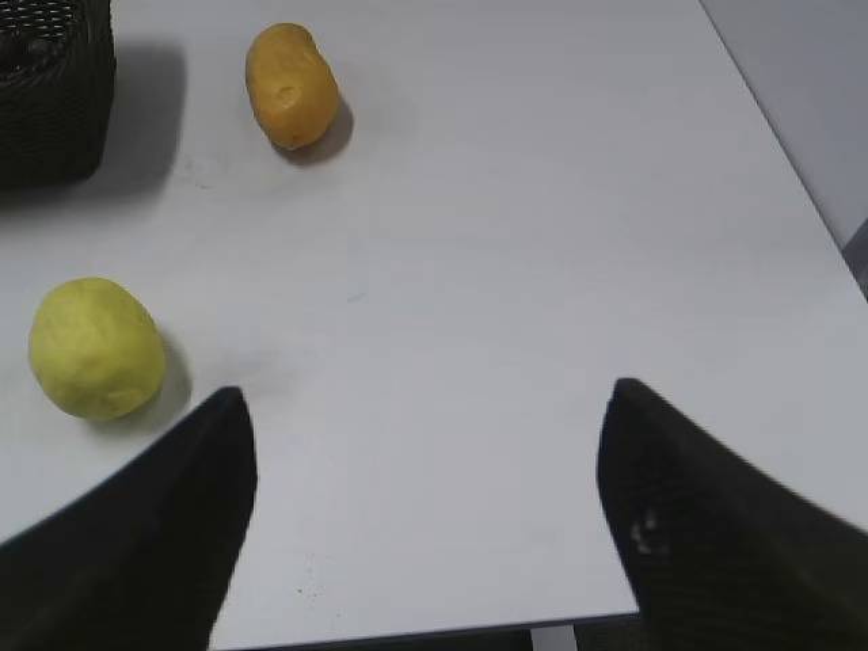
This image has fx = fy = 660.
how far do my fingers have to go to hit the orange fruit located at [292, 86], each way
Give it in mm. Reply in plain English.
78 mm left, 24 mm up and 329 mm forward from the fingertips.
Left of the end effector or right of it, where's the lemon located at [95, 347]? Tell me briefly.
Left, judging by the image.
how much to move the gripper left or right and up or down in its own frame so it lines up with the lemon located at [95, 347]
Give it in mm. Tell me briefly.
Go 153 mm left and 76 mm down.
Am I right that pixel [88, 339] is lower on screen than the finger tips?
No.
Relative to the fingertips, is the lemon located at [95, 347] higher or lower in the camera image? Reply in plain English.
The lemon located at [95, 347] is higher in the camera image.
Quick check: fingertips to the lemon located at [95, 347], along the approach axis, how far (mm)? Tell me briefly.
About 179 mm along the axis.
